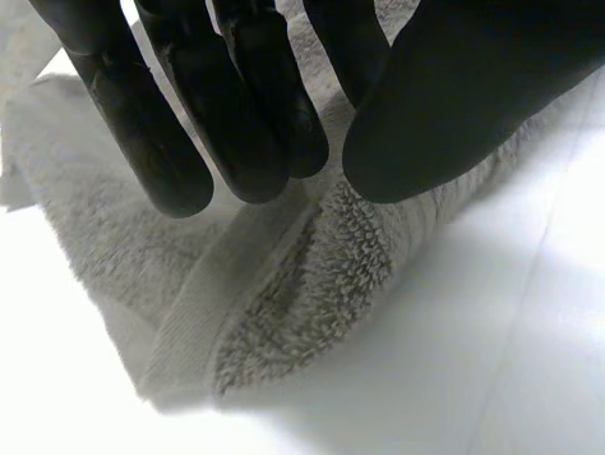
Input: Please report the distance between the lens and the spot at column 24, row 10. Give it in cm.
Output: 51.3cm
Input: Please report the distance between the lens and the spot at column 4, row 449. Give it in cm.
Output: 21.0cm
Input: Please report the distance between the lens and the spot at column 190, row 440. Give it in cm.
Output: 16.1cm
